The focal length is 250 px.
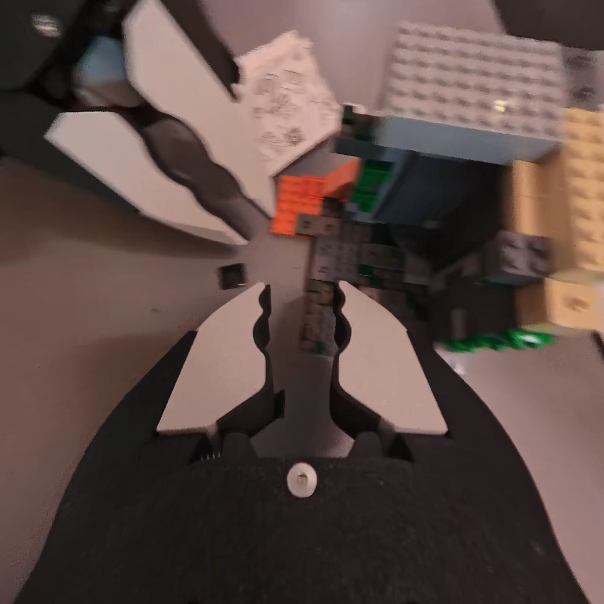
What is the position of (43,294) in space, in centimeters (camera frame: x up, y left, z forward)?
(0.5, 17.1, 16.8)

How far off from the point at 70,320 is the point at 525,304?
0.244 metres

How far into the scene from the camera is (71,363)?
158mm

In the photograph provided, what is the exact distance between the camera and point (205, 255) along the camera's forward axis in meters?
0.179

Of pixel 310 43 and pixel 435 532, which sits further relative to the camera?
pixel 310 43

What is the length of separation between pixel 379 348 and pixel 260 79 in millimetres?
203

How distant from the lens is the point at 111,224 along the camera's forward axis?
0.182 meters

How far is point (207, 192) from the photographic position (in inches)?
7.51

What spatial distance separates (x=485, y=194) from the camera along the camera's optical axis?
0.127 meters

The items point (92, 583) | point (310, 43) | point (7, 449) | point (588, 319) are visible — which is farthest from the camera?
point (310, 43)

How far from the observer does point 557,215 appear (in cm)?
8.7

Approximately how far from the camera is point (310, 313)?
0.548 feet

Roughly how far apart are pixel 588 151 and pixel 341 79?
20.5cm

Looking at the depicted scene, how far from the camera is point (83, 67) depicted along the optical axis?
0.354 ft

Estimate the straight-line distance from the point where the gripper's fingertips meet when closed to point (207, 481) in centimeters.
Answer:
10.6

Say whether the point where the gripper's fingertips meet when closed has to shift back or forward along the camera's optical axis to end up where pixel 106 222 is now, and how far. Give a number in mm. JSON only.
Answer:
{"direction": "forward", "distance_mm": 38}

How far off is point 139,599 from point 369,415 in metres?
0.052

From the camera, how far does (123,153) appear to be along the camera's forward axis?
113 mm

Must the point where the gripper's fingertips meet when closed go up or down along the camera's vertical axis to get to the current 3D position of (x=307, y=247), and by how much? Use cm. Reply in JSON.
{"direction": "up", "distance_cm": 3.1}

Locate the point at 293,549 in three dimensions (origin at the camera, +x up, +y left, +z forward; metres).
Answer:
(-0.040, 0.001, 0.041)

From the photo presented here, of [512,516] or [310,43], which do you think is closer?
[512,516]

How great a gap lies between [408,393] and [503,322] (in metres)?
0.061

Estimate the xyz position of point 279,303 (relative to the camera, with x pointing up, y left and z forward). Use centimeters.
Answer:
(-0.1, 1.5, 17.2)

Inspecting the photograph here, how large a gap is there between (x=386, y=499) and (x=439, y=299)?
131mm

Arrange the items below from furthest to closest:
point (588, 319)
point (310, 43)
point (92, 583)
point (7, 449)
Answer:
point (310, 43) > point (7, 449) > point (588, 319) > point (92, 583)

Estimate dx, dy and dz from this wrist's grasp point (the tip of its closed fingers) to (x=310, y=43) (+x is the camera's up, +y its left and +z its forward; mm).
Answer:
(226, -8, 86)

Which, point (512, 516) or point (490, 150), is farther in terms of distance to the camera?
point (490, 150)
